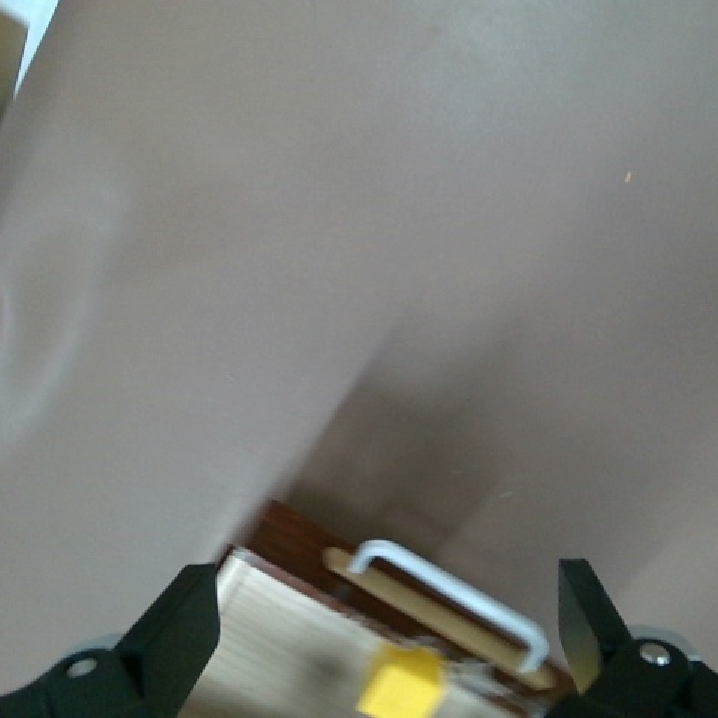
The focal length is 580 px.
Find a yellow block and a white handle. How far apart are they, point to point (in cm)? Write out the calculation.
Yellow block: pixel (406, 681), depth ≈ 43.6 cm
White handle: pixel (389, 552), depth ≈ 43.5 cm
Gap across the image ≈ 9.9 cm
Depth gap = 43.6 − 43.5 = 0.1 cm
Total distance = √(gap across the image² + depth gap²) = √(9.9² + 0.1²) = 9.9 cm
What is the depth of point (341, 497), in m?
0.59
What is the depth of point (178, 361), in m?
0.55
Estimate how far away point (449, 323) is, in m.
0.54
